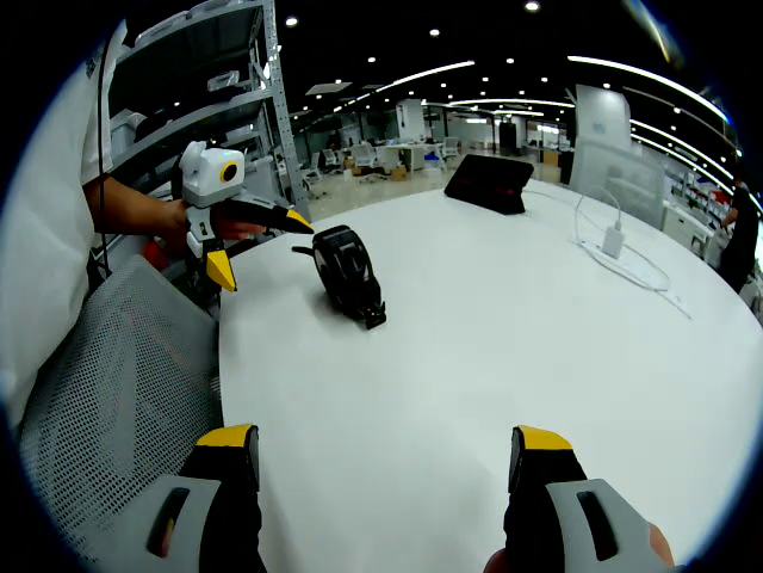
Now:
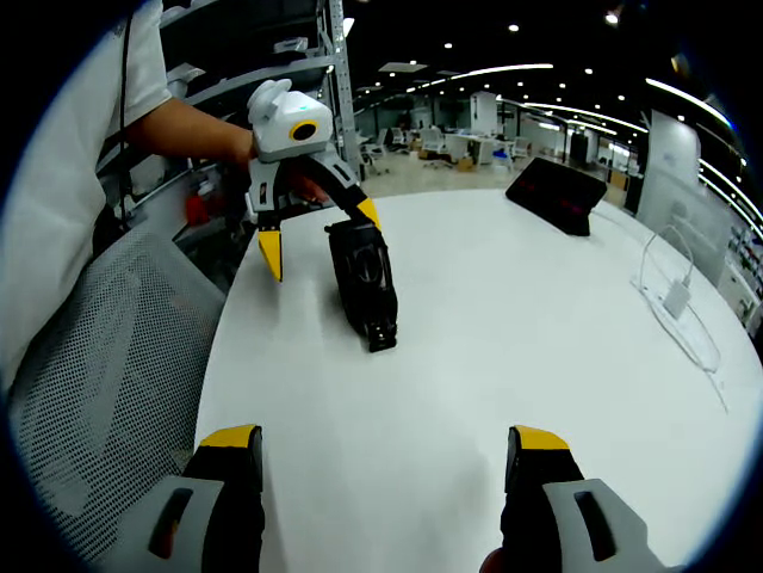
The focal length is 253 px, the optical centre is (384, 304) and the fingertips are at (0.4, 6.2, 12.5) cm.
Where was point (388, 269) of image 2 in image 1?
[368, 261]
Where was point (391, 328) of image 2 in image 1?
[380, 307]
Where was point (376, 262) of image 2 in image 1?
[359, 255]
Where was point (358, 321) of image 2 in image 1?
[351, 308]
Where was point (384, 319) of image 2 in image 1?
[372, 303]
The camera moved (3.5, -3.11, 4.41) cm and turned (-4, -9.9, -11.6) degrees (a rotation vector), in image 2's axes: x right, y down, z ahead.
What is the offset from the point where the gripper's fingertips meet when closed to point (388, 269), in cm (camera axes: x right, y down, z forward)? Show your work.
Match in image 1: (368, 261)
Lens distortion: small
With the camera's turn undone = (368, 261) rotated by (4, 9.9, 11.6) degrees = (423, 244)
Shift in x = 423 - 388 = 35 px
Pixels from centre = 423 - 384 = 39 px
Depth = (focal length × move right - pixels from centre × move ahead) / shift = (253 × 3.5 - 39 × 4.41) / 35 = (885.5 - 171.99) / 35 = 713.51 / 35 = 20.4 cm
Right of the camera = (x - centre x) × depth / focal length = (388 - 384) × 20.4 / 253 = 0.3 cm
Down from the camera = (y - centre y) × depth / focal length = (269 - 304) × 20.4 / 253 = -2.8 cm
From the fingertips = (right, down, depth) - fingertips = (0.3, -2.8, 20.4) - (0.4, 6.2, 12.5) = (-0.1, -9.0, 7.9) cm
Between the fingers? no
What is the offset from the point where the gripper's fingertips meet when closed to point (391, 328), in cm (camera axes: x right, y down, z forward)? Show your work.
Match in image 1: (380, 307)
Lens distortion: small
With the camera's turn undone = (380, 307) rotated by (4, 9.9, 11.6) degrees = (425, 293)
Shift in y = 293 - 328 = -35 px
Pixels from centre = 293 - 304 = -11 px
Depth = (focal length × move down - pixels from centre × move ahead) / shift = (253 × (-3.11) - (-11) × 4.41) / (-35) = (-786.83 - (-48.51)) / (-35) = -738.32 / (-35) = 21.1 cm
Right of the camera = (x - centre x) × depth / focal length = (391 - 384) × 21.1 / 253 = 0.6 cm
Down from the camera = (y - centre y) × depth / focal length = (328 - 304) × 21.1 / 253 = 2.0 cm
From the fingertips = (right, down, depth) - fingertips = (0.6, 2.0, 21.1) - (0.4, 6.2, 12.5) = (0.2, -4.2, 8.6) cm
Between the fingers? no
